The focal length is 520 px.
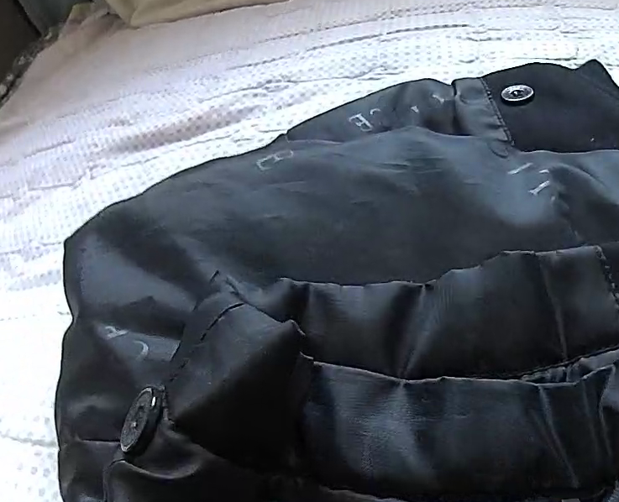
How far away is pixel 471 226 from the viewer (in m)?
0.14

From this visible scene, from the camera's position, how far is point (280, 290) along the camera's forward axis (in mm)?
134

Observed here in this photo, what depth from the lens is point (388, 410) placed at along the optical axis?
111 millimetres

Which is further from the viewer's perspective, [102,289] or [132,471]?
[102,289]

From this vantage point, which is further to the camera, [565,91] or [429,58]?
[429,58]

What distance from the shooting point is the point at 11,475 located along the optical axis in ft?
0.59

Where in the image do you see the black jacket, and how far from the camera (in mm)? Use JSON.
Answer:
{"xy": [513, 284], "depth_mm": 119}

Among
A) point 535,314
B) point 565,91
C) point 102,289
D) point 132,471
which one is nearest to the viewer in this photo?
point 132,471

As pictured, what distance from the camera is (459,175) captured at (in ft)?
0.48

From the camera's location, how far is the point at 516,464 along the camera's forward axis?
10.0 centimetres

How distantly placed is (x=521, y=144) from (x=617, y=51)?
8.87 inches

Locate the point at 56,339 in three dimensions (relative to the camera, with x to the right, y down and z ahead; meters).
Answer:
(-0.129, 0.036, 0.238)

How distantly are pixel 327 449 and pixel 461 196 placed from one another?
0.08 m

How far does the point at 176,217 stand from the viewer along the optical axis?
6.34 inches

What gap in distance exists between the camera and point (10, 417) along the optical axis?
20.6 centimetres

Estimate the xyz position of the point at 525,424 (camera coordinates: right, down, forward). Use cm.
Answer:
(4.7, 3.7, 10.2)

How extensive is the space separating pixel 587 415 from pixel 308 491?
6.7 centimetres

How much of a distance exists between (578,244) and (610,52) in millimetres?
288
